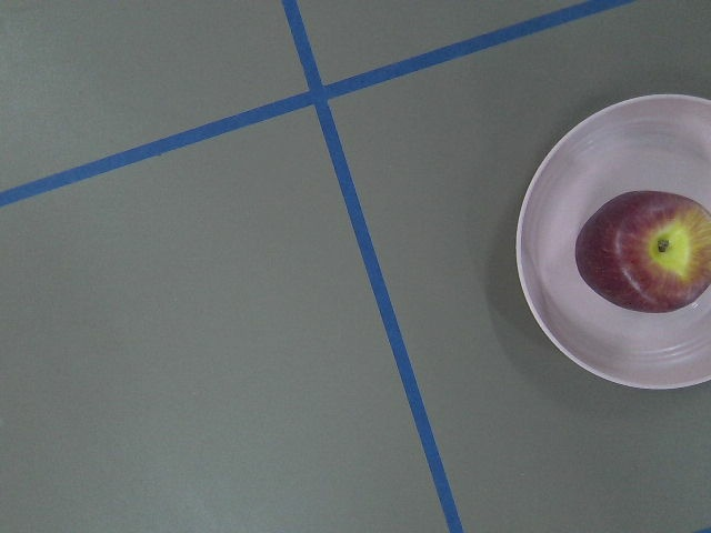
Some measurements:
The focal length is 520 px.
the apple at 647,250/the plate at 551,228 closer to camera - The apple.
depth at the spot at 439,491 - 0.387m.
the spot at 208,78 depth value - 0.373m.
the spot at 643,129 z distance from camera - 0.356m.
